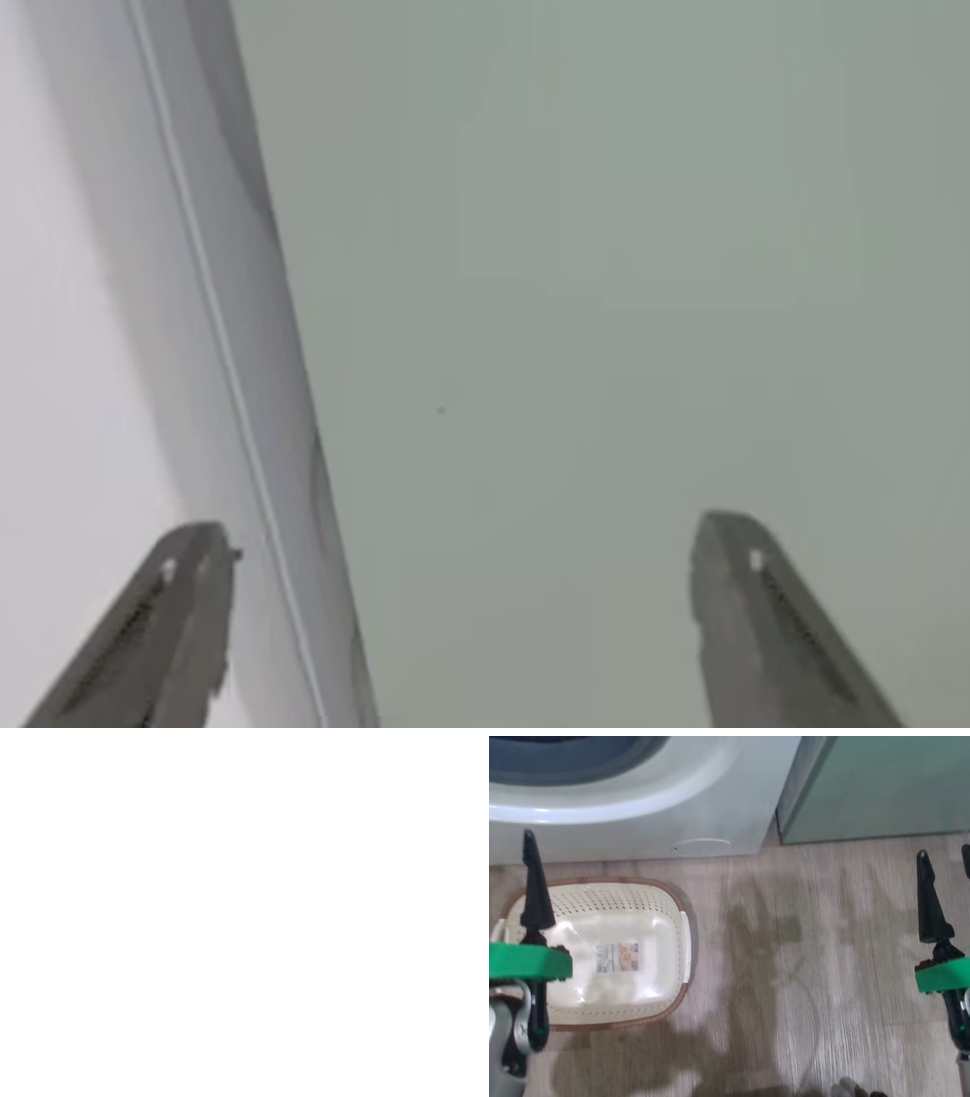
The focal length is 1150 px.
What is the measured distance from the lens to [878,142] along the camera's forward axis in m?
0.24

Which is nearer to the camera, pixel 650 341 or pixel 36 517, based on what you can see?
pixel 650 341

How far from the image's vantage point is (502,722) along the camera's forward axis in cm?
34.3

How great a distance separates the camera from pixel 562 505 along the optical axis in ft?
0.97

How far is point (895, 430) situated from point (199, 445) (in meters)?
0.17

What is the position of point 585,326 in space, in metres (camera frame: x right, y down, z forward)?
(0.023, -0.008, 0.264)

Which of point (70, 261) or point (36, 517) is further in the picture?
point (36, 517)

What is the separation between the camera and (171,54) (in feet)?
0.81

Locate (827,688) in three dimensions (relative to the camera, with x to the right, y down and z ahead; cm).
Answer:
(2.6, 2.5, 8.7)

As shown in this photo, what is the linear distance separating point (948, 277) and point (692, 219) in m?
0.06

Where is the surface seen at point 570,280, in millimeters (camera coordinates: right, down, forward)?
(19, -18, 258)

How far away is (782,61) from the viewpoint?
0.23 meters

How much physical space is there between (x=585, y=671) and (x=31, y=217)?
19.5cm

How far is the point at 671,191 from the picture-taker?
24.5 cm

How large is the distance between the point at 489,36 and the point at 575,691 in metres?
0.20

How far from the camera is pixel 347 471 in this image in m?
0.29

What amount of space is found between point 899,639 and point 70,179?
24.4 centimetres

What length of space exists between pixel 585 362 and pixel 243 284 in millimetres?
88

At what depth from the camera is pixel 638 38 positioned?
227 millimetres

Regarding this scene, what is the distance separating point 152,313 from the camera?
0.27 meters
